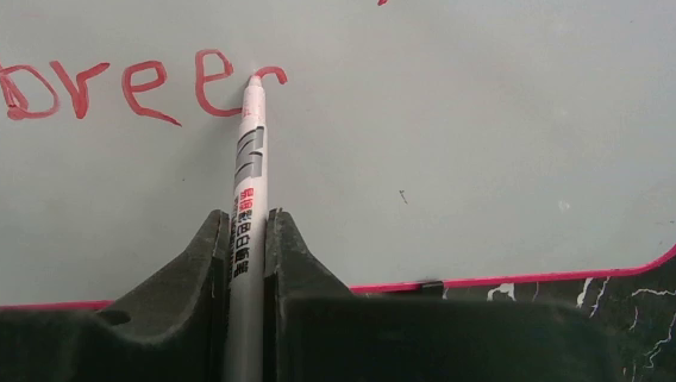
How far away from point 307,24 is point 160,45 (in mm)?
54

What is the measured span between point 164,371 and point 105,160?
176 millimetres

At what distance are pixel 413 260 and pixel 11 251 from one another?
0.199 meters

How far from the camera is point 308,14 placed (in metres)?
0.183

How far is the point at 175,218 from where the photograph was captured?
0.230 meters

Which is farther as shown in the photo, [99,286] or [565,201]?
[565,201]

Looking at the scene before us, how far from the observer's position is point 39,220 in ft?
0.700

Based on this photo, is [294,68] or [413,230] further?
[413,230]

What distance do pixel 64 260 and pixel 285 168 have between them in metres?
0.113

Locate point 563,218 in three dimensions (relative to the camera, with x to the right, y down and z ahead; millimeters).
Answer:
(118, 14, 288)

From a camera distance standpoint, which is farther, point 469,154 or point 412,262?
point 412,262

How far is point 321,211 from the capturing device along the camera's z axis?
24.7cm

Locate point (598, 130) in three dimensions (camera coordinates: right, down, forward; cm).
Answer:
(11.9, -2.9, 25.2)

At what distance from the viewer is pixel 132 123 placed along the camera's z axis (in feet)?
0.638

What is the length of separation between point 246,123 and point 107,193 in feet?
0.292

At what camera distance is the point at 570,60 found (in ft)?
0.728

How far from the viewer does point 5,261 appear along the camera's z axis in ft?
0.734

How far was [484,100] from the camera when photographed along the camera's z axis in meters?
0.226

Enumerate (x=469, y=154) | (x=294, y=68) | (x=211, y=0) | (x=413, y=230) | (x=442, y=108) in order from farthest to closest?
1. (x=413, y=230)
2. (x=469, y=154)
3. (x=442, y=108)
4. (x=294, y=68)
5. (x=211, y=0)

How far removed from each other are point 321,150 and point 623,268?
0.215 m

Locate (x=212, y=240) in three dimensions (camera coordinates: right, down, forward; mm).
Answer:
(-28, 11, 113)

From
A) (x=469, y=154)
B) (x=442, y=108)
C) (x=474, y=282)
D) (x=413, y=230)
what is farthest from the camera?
(x=474, y=282)

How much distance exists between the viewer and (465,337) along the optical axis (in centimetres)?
3.5
